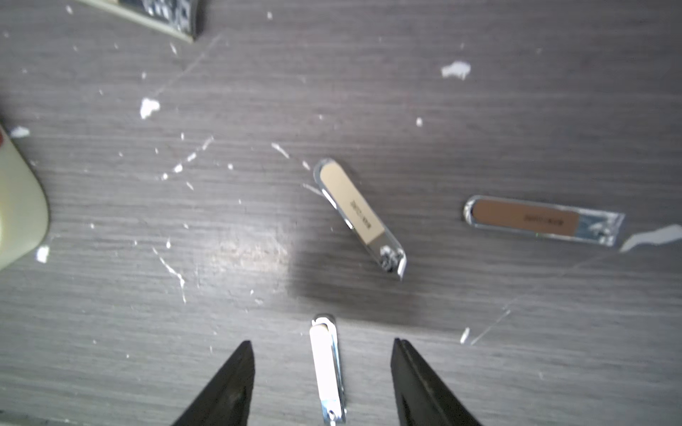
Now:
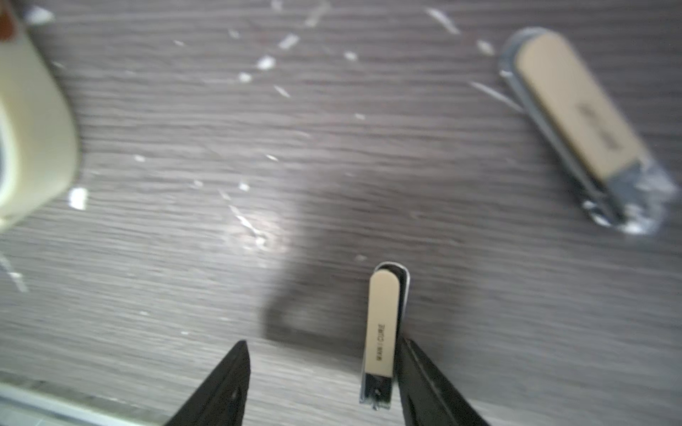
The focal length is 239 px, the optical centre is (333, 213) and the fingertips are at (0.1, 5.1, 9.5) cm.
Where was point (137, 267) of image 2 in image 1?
[89, 305]
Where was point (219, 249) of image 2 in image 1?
[152, 289]
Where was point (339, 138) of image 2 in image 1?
[228, 214]
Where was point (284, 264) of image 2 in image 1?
[199, 299]
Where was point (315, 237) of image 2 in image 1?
[219, 279]
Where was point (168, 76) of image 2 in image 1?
[113, 173]
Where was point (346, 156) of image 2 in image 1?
[233, 225]
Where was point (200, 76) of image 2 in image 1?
[135, 174]
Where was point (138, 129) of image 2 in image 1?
[91, 206]
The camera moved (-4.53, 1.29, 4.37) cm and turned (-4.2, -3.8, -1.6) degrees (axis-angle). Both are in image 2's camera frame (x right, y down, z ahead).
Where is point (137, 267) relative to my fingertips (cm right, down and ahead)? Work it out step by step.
Match in image 1: (89, 305)
Lens distortion: small
With the camera's turn undone = (89, 305) rotated by (4.2, 3.8, 1.6) degrees = (122, 275)
Shift in x = 122 - 137 = -15 px
Pixels from centre = 122 - 333 = -211 px
Depth = (focal length · move right - pixels from centre · move ahead) / shift = (239 · (-4.53) - (-211) · 4.37) / (-15) = (-1082.67 - (-922.07)) / (-15) = -160.6 / (-15) = 10.7 cm
Right of the camera ≈ -8.8 cm
Down from the camera ≈ 2.2 cm
Offset = (right, down, depth) - fingertips = (-8.8, 2.2, 10.7) - (0.1, 5.1, 9.5) = (-8.9, -2.9, 1.2) cm
Between the fingers? no
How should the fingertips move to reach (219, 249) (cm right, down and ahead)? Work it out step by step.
Match in image 1: (152, 289)
Lens distortion: small
With the camera's turn undone = (152, 289) rotated by (4.2, 3.8, 1.6) degrees = (177, 263)
Shift in x = 177 - 219 = -42 px
Pixels from centre = 177 - 333 = -156 px
Depth = (focal length · move right - pixels from centre · move ahead) / shift = (239 · (-4.53) - (-156) · 4.37) / (-42) = (-1082.67 - (-681.72)) / (-42) = -400.95 / (-42) = 9.5 cm
Right of the camera = (x - centre x) · depth / focal length = (219 - 333) · 9.5 / 239 = -4.5 cm
Down from the camera = (y - centre y) · depth / focal length = (249 - 213) · 9.5 / 239 = 1.4 cm
Offset = (right, down, depth) - fingertips = (-4.5, 1.4, 9.5) - (0.1, 5.1, 9.5) = (-4.6, -3.7, 0.0) cm
Between the fingers? no
